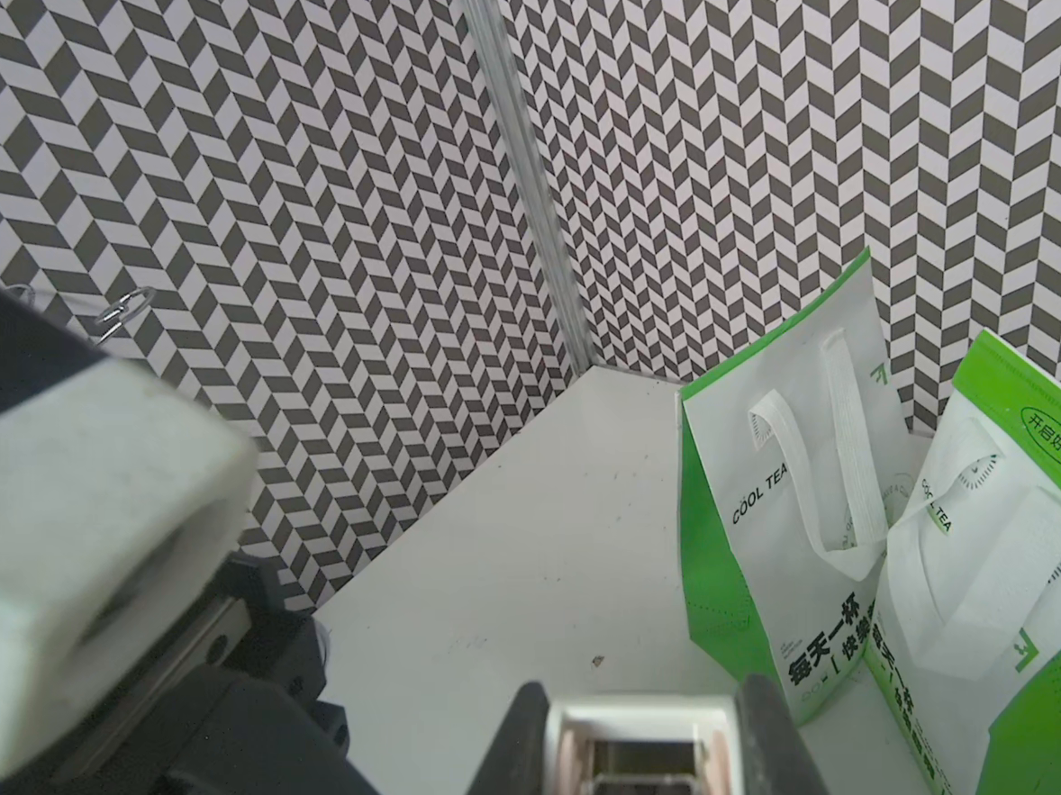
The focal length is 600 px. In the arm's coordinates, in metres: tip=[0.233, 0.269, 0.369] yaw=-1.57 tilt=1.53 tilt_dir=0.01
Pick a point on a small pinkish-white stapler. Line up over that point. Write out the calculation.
Small pinkish-white stapler: at (642, 776)
Where the gripper would land: (637, 712)
Offset right in the picture: about 0.001 m
Offset up in the picture: about -0.012 m
Picture right, in the arm's axes = (cos(yaw), sin(yaw)) = (cos(-1.57), sin(-1.57)) = (0.001, -1.000)
Picture up, in the arm's axes = (-sin(yaw), cos(yaw)) = (1.000, 0.001)
Move = offset right * picture right + offset up * picture up = 0.001 * (0.001, -1.000) + (-0.012) * (1.000, 0.001) = (-0.012, -0.001) m
Goal = tip + move = (0.233, 0.269) + (-0.012, -0.001) = (0.221, 0.268) m
Distance to move = sqrt((-0.012)^2 + (-0.001)^2) = 0.012 m
Lined up before the move (within 0.02 m)? 0.012 < 0.02, so yes
